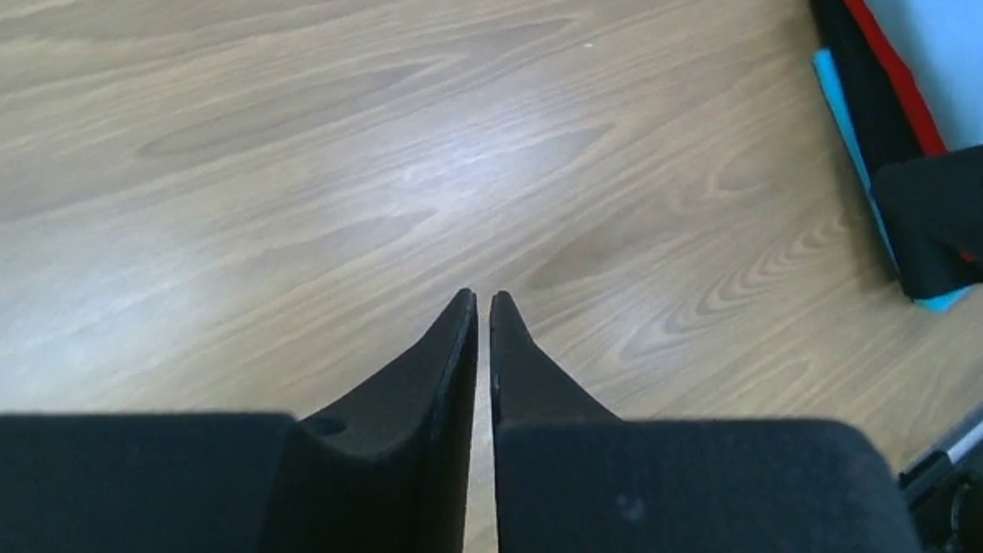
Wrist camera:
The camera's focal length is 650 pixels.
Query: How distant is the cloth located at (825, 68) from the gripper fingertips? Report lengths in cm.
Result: 44.0 centimeters
